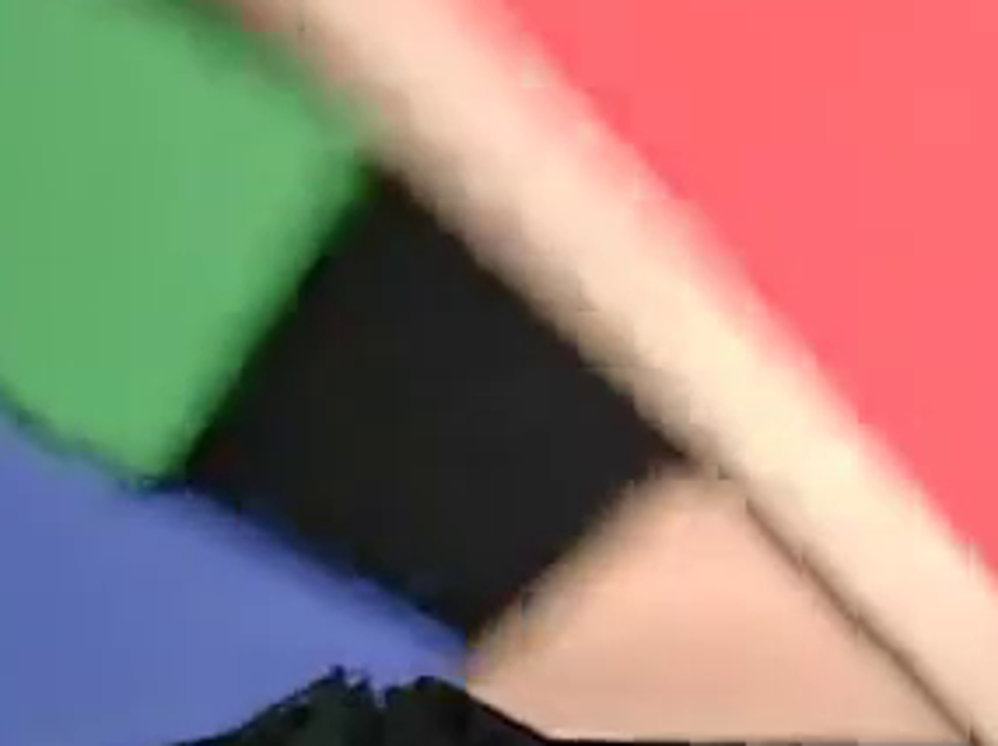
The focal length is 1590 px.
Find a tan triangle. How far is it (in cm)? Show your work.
Position in the image: (698, 646)
Opposite edges: (718, 739), (727, 484)
Size in pixels = sqrt((727 - 718)^2 + (739 - 484)^2) = 255 px
True size: about 2.4 cm
Depth = focal length * true size / size in pixels = 1590 * 2.4 / 255 = 15.0 cm
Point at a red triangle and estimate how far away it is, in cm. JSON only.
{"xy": [873, 218], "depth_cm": 12.6}
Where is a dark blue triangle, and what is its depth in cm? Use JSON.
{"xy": [64, 586], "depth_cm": 13.6}
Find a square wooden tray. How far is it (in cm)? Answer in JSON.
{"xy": [558, 204], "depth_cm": 12.6}
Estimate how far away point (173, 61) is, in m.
0.121
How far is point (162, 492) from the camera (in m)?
0.136
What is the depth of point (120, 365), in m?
0.128
